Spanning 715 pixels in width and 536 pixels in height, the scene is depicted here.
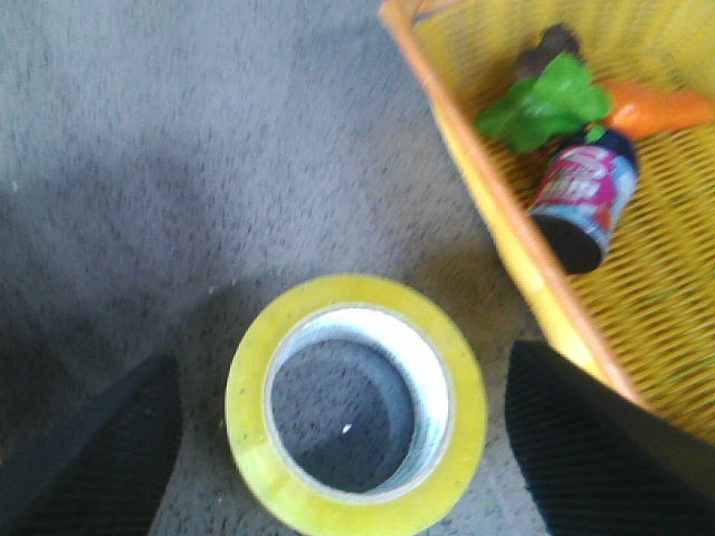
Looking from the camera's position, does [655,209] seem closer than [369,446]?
No

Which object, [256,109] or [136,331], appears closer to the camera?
[136,331]

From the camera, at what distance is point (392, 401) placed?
11.11 inches

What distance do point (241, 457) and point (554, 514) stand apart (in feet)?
0.48

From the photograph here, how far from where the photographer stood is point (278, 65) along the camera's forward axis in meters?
0.38

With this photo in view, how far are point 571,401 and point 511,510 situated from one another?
0.728 ft

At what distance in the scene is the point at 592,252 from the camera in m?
0.29

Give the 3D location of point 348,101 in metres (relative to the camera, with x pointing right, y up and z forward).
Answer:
(-0.007, 0.097, 0.373)

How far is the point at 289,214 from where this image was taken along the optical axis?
1.080 feet

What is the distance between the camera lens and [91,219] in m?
0.31

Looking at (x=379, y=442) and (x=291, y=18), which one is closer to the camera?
(x=379, y=442)

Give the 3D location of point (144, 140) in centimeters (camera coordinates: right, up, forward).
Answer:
(-13.1, 6.3, 33.8)

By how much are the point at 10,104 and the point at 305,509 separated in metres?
0.29

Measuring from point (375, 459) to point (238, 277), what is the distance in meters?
0.12

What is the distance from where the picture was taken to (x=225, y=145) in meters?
0.34

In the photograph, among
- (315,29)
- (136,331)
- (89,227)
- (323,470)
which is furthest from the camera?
(315,29)

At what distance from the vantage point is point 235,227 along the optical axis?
320 millimetres

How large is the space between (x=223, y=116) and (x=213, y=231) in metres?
0.08

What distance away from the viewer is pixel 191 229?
0.32 m

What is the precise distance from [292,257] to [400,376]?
9.2 centimetres

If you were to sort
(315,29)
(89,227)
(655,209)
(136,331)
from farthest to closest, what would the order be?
(315,29) → (655,209) → (89,227) → (136,331)

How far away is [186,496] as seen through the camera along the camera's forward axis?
0.818 ft

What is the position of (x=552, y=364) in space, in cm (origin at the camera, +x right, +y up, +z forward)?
(3.3, -2.1, 9.4)
